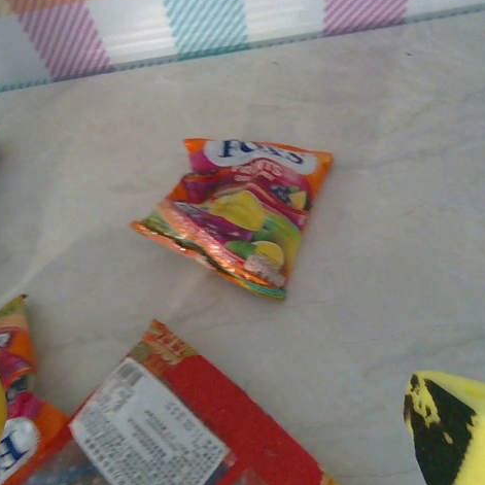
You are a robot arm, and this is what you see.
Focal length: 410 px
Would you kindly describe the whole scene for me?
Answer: A bright orange and purple packet with fruit pictures lies on a pale, marbled grey surface. Another similar packet and a red one with a white printed label are partly visible towards the lower left. A white border with coloured stripes runs along the top, and a yellow and black part shows at the lower right.
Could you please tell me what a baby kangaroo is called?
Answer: A baby kangaroo is called a joey.
I'm about to grab the small red-yellow packet located at x=238, y=215. How wide is it? I need it in mm.
Answer: 113 mm
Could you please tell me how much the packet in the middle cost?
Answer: I'm sorry, but I can't tell its price from the photo.
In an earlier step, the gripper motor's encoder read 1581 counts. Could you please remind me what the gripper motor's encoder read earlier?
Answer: 1581 counts
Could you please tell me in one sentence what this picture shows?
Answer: The picture shows several colourful packets lying on a pale grey surface, with yellow gripper parts at the edges.
